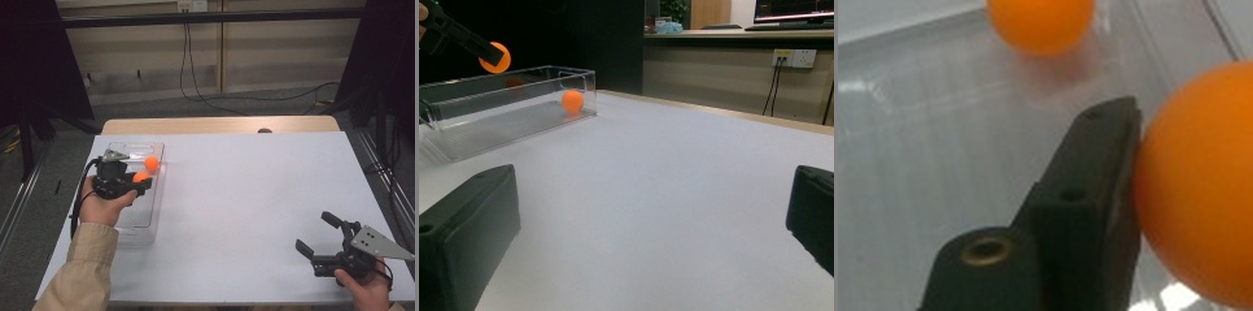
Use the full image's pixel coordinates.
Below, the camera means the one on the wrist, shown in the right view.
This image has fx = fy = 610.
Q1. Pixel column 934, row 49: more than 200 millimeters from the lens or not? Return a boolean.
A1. True

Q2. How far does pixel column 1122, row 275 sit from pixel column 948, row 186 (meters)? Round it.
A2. Roughly 0.16 meters in a straight line.

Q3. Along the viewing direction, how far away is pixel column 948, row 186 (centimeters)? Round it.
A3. The camera is 24 centimeters from pixel column 948, row 186.

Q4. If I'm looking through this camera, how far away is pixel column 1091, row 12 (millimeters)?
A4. I'd estimate 235 millimeters.

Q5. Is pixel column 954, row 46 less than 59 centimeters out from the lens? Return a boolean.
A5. True

